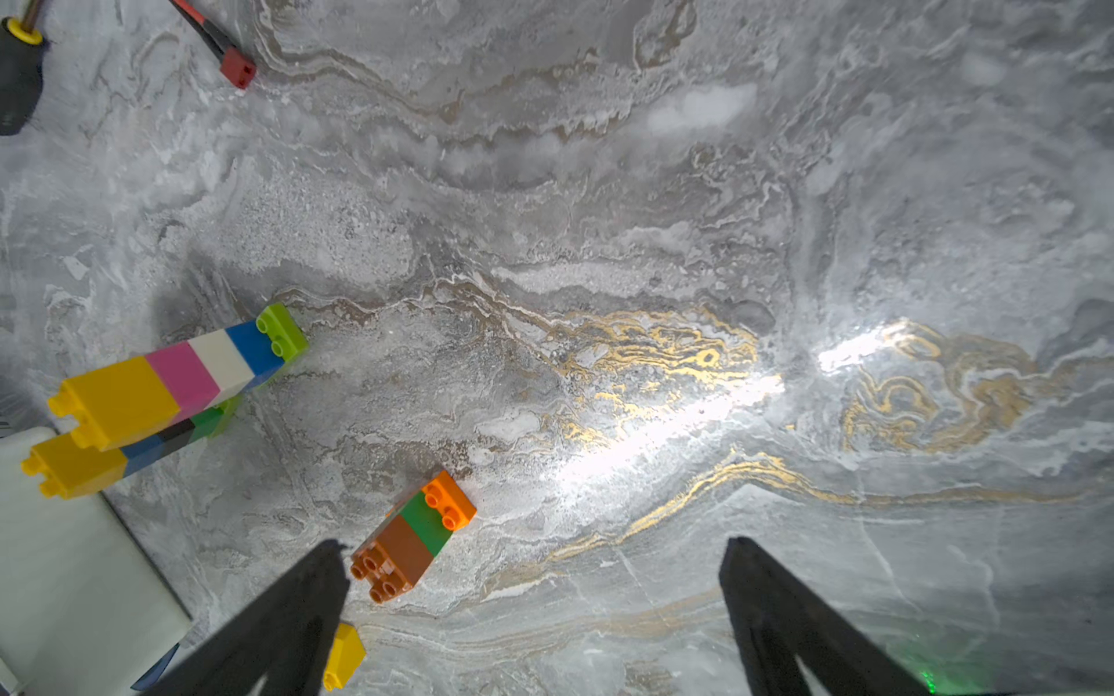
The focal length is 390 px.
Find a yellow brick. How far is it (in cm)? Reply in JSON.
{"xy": [122, 404], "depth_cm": 18.3}
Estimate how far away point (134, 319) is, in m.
0.33
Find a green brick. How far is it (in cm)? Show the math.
Pixel: (423, 518)
Edge pixels: (410, 501), (444, 545)
Apparent size = sqrt((444 - 410)^2 + (545 - 501)^2) = 56 px
Actual size: about 3.1 cm
Depth = focal length * actual size / apparent size = 390 * 3.1 / 56 = 21.6 cm
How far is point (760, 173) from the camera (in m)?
0.13
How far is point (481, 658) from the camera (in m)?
0.29
